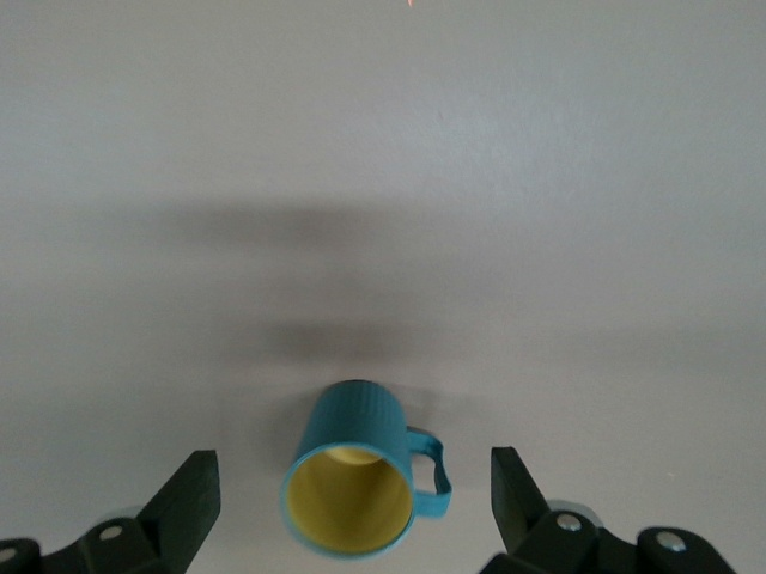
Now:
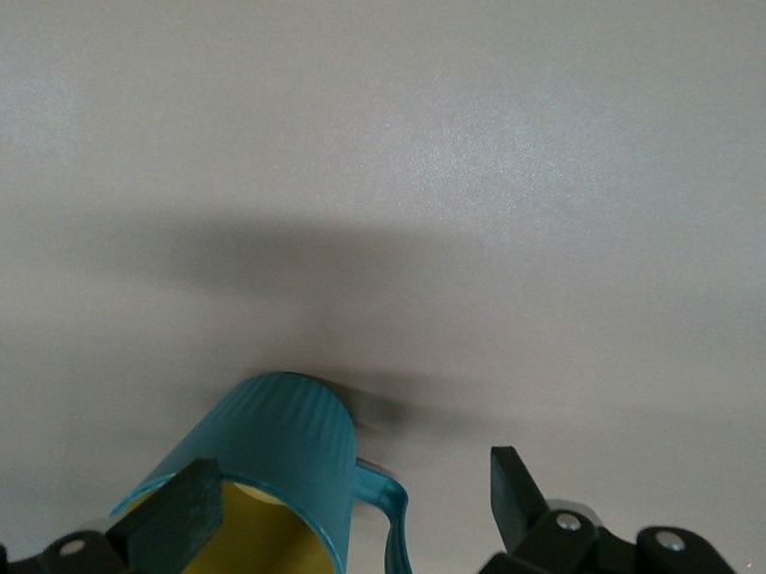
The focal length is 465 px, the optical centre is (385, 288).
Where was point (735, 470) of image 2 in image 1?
[647, 411]
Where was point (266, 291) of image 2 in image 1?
[343, 338]
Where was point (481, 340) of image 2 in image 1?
[478, 352]
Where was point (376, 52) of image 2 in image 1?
[393, 191]
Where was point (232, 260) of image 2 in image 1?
[320, 323]
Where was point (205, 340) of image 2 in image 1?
[309, 372]
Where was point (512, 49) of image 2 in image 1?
[475, 179]
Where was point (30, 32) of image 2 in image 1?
[186, 206]
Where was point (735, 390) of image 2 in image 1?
[640, 363]
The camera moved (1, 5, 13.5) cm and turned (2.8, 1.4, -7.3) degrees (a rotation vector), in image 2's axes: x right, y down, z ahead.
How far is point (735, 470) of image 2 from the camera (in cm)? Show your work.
In image 1: (647, 411)
Lens distortion: small
Corrected for the turn = (647, 411) rotated by (-2.8, -1.4, 7.3) degrees = (617, 466)
Parallax in x = 617 - 735 = -118 px
Pixels from centre = 617 - 385 = 232 px
Depth = (focal length · move right - pixels from centre · move ahead) / parallax = (465 · 1 - 232 · 13.5) / (-118) = (465 - 3132) / (-118) = -2667 / (-118) = 22.6 cm
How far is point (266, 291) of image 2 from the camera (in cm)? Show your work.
In image 1: (343, 338)
Lens distortion: small
Corrected for the turn = (343, 338) rotated by (-2.8, -1.4, 7.3) degrees = (324, 355)
Parallax in y = 355 - 291 = 64 px
Pixels from centre = 355 - 288 = 67 px
Depth = (focal length · move down - pixels from centre · move ahead) / parallax = (465 · 5 - 67 · 13.5) / 64 = (2325 - 904.5) / 64 = 1420.5 / 64 = 22.2 cm
